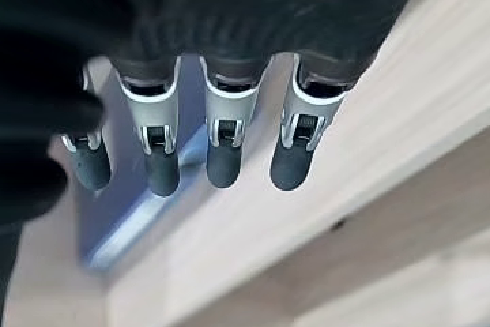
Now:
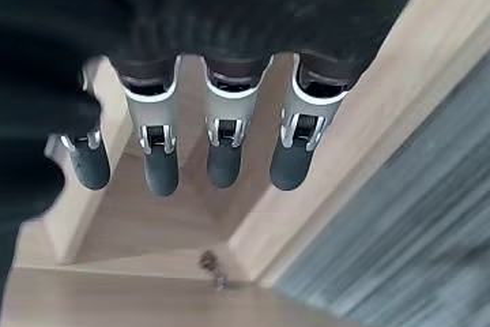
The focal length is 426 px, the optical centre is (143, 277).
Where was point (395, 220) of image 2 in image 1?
out of view
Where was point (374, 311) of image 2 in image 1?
out of view
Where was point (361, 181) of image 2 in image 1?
[474, 326]
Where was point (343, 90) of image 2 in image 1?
on the gripper
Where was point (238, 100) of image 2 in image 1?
on the gripper
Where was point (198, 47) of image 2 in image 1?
on the gripper
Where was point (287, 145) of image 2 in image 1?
on the gripper
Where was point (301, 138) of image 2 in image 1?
on the gripper
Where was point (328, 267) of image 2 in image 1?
out of view
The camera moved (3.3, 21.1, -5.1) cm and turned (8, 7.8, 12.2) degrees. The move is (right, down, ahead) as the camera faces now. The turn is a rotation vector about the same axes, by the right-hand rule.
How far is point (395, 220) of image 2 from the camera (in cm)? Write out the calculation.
Match in image 1: out of view, so can't triangulate
Depth ≈ 64.6 cm
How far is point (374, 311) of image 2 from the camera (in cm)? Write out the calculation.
Match in image 1: out of view, so can't triangulate
Depth ≈ 65.9 cm
